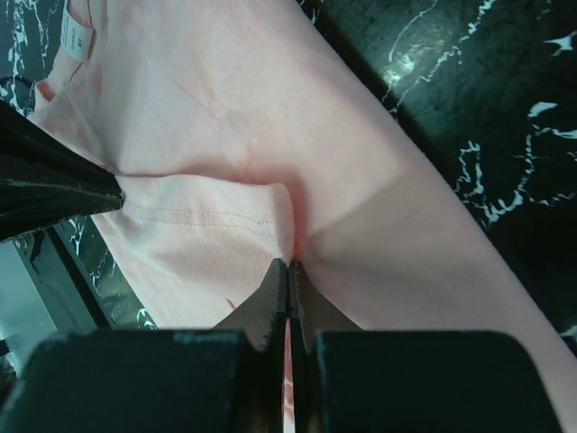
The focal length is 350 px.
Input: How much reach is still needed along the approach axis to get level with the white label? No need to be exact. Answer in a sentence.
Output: Measured along the approach axis, the fingertips are short of the white label by 15 cm.
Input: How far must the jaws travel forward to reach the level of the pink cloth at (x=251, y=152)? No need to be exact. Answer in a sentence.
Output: Along the tool axis, the pink cloth sits beyond the tool tip by 4 cm.
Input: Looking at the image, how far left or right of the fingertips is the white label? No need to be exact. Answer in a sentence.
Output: The lateral move that lines the hand up with the white label is 13 cm to the left.
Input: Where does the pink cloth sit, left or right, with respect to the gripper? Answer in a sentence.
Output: With respect to the fingers, the pink cloth is located on the left.
